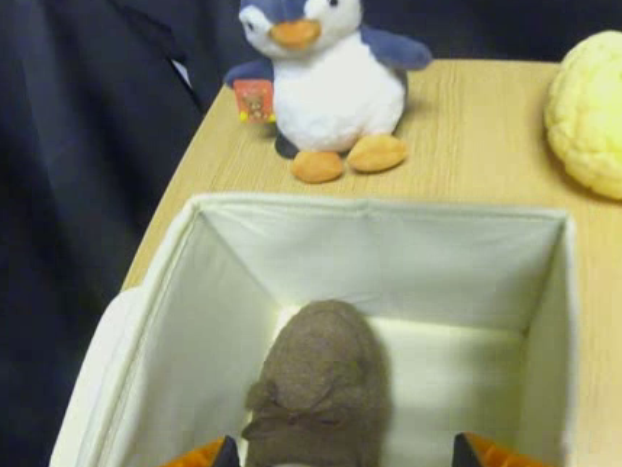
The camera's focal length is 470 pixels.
Point column 595, row 287 has a depth from the camera of 32 cm.
The picture puts point column 57, row 54 at a depth of 63 cm.
Point column 35, row 92 appears at a camera distance of 65 cm.
Checking point column 244, row 419 against point column 152, row 206, the farther from the camera turns out to be point column 152, row 206.
The nearer to the camera, of point column 454, row 184 and point column 395, row 361, is point column 395, row 361.
The estimated distance from point column 152, row 206 to point column 395, row 361 is 69 cm.
